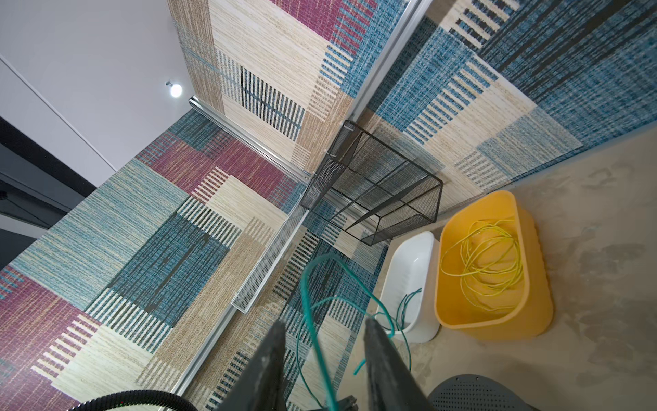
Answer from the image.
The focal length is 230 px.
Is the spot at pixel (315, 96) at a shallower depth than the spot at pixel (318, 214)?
Yes.

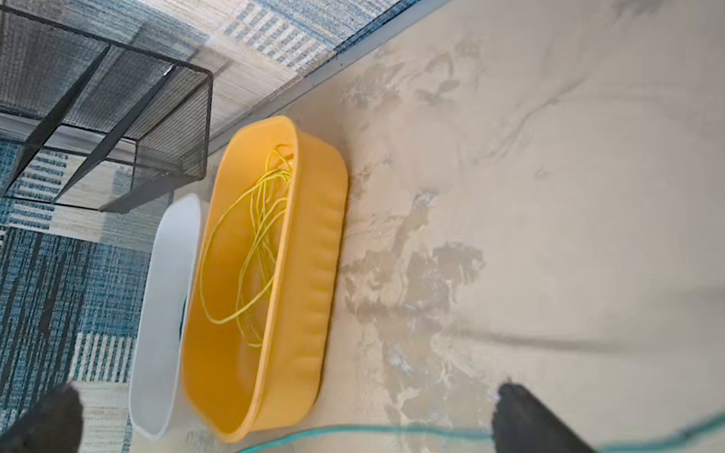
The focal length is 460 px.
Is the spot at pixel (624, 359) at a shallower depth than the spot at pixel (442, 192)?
Yes.

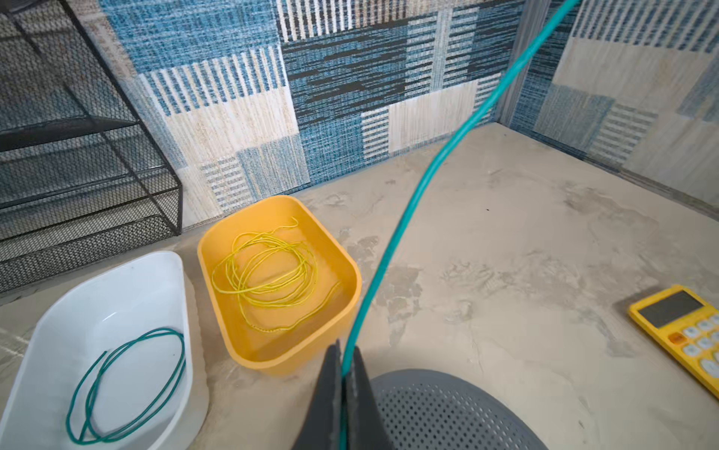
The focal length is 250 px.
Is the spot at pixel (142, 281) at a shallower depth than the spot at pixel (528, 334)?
No.

